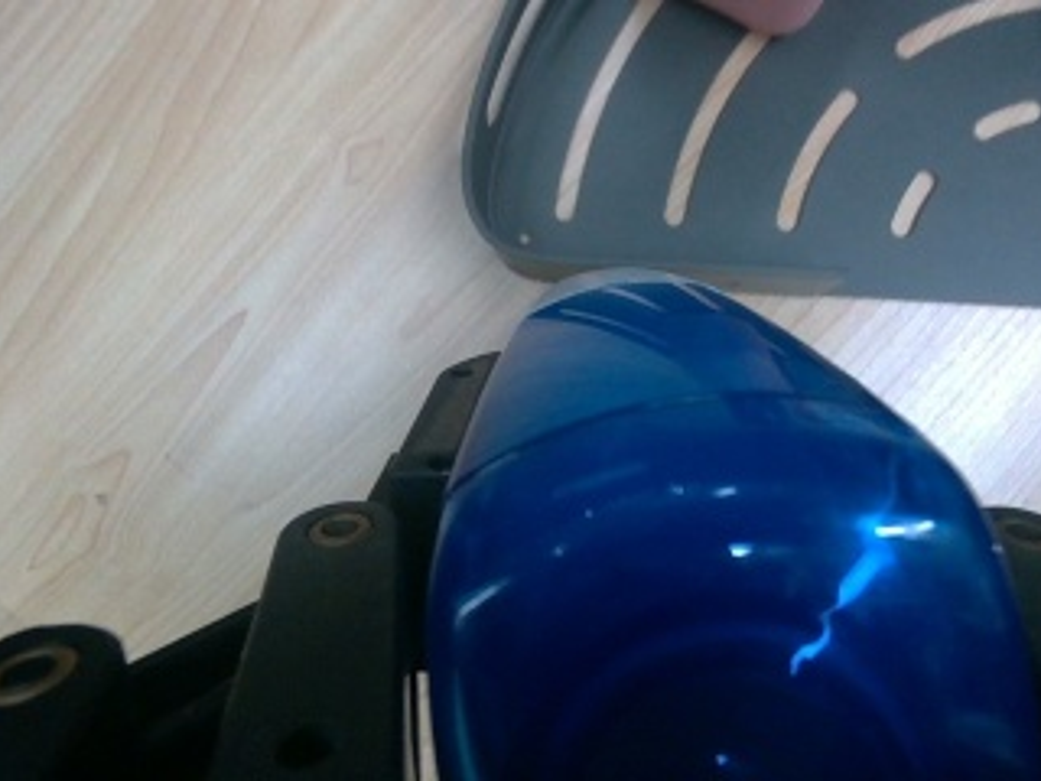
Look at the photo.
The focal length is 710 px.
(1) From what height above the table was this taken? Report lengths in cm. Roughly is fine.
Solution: 26 centimeters
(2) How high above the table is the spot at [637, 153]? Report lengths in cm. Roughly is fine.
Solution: 0 centimeters
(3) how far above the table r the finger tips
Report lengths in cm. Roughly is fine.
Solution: 15 centimeters
